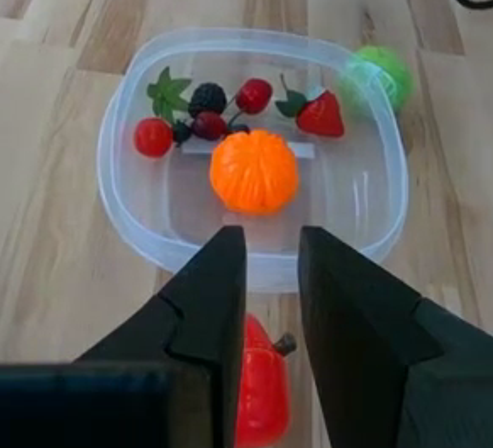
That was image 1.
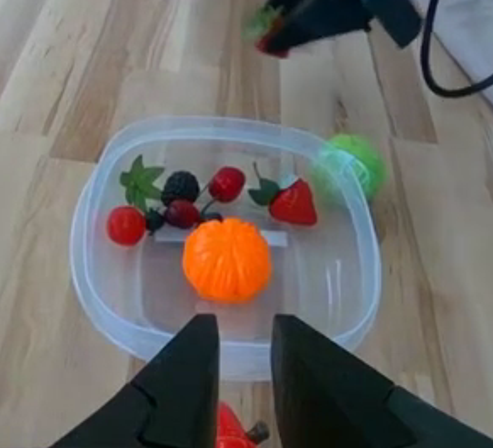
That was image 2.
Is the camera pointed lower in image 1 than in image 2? yes
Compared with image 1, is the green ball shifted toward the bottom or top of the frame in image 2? bottom
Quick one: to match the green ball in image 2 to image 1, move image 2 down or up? up
